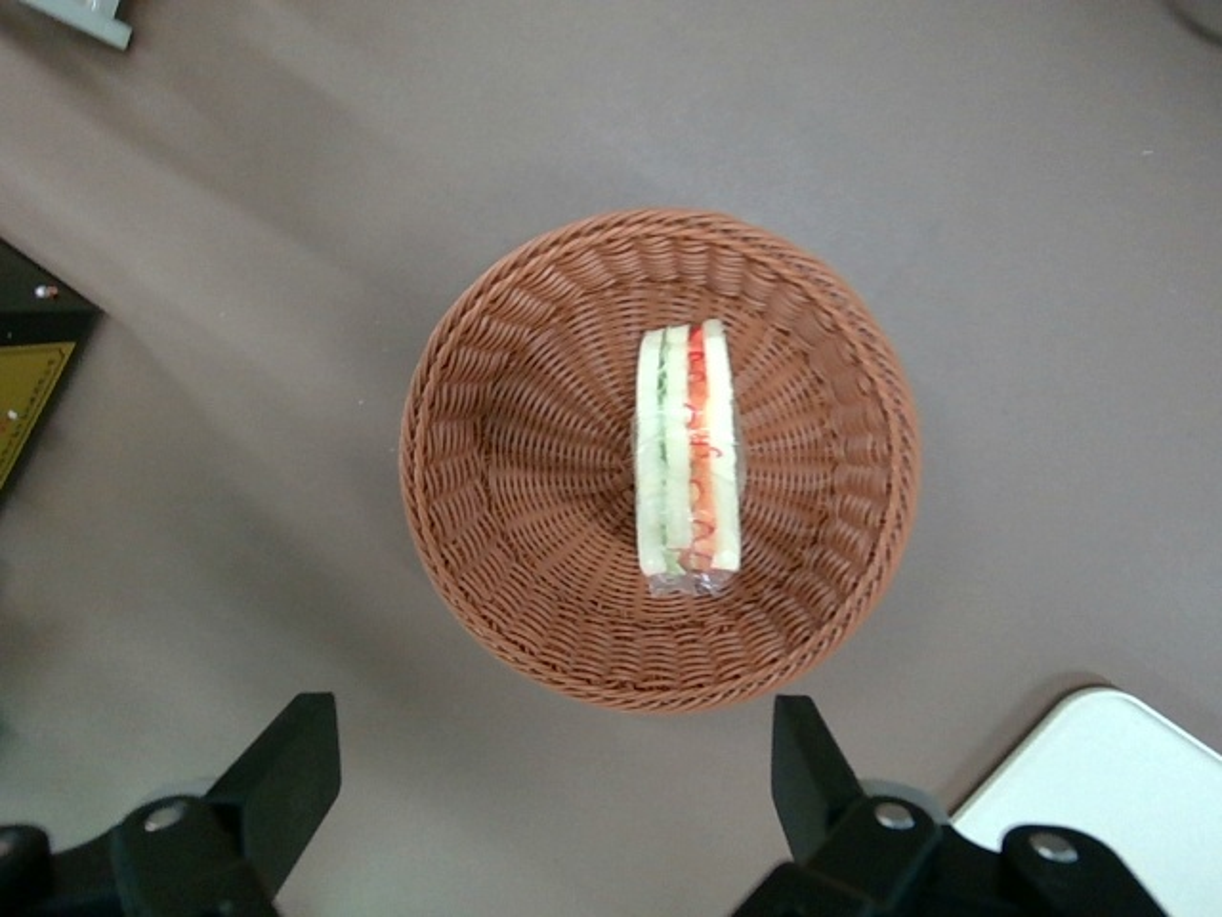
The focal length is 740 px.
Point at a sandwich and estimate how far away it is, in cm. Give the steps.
Pixel: (688, 459)
Edge pixels: (635, 459), (738, 455)
Apparent size = √((738 - 635)² + (459 - 455)²) = 103 px
Real size ≈ 5.2 cm
Distance from the camera = focal length · real size / apparent size = 740 · 5.2 / 103 = 37.4 cm
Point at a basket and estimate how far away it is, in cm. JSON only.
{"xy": [497, 497], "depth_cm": 47.5}
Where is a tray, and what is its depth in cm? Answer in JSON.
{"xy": [1127, 784], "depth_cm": 49.8}
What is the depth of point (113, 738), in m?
0.55
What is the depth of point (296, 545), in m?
0.51
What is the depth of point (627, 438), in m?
0.45
